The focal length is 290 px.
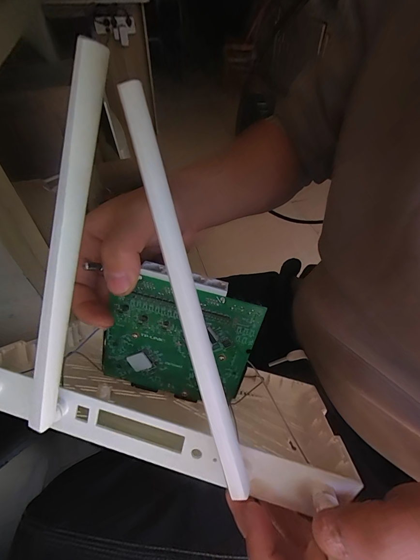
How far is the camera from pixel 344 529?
0.129m

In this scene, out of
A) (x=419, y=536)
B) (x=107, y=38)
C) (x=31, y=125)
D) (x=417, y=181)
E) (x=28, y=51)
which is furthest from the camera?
(x=107, y=38)

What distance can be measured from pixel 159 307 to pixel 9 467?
0.345m

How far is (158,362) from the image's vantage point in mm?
216

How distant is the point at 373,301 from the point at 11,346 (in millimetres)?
280

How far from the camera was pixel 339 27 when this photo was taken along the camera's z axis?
0.741 ft

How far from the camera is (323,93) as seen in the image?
253mm

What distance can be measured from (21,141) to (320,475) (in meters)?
1.154

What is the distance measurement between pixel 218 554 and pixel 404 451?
17.5cm

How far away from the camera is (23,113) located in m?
0.814

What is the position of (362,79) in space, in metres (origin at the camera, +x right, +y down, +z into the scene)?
(0.121, -0.159, 0.227)

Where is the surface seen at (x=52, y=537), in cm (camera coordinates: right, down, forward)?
(-13.2, 21.5, 23.9)

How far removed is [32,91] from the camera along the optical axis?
2.487 feet

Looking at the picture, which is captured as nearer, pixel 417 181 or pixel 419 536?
pixel 419 536

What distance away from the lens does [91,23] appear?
109.7 cm

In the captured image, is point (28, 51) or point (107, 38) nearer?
point (28, 51)

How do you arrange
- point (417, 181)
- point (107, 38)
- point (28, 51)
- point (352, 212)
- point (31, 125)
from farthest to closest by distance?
point (107, 38) → point (31, 125) → point (28, 51) → point (352, 212) → point (417, 181)

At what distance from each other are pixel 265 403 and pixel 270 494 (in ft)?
0.327

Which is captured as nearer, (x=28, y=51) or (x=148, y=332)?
(x=148, y=332)

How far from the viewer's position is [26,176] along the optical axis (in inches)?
41.81

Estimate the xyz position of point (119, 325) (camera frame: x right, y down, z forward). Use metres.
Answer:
(-0.065, 0.032, 0.205)

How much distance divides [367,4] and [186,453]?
13.18 inches

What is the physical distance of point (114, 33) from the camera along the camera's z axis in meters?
1.223
